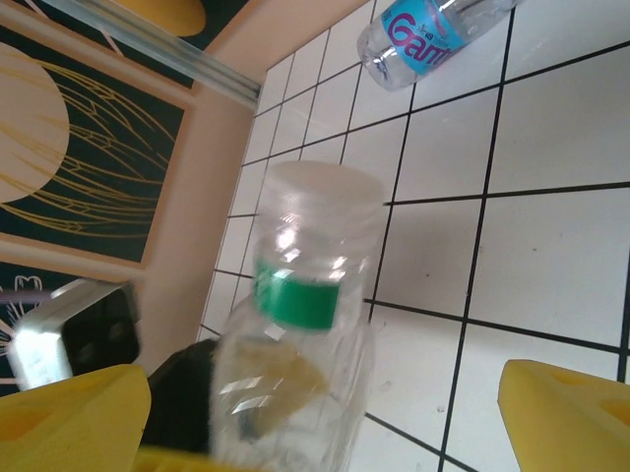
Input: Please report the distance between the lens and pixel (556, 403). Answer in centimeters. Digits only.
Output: 7.2
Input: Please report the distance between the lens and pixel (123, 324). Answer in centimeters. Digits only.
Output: 18.9
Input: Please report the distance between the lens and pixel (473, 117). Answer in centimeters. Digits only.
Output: 34.0
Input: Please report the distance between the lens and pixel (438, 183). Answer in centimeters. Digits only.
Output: 35.2
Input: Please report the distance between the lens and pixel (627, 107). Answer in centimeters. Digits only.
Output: 24.7
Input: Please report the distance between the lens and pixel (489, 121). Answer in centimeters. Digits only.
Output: 32.5
